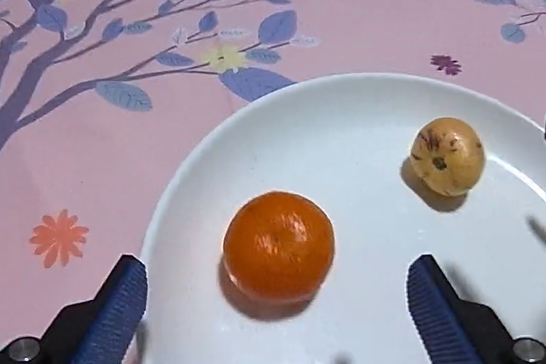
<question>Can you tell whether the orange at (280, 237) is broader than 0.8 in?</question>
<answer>yes</answer>
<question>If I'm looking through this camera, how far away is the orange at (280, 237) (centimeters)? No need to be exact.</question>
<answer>17</answer>
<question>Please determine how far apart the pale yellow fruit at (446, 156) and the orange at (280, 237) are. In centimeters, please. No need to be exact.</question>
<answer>10</answer>
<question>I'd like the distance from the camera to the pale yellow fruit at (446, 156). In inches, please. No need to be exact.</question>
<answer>8</answer>
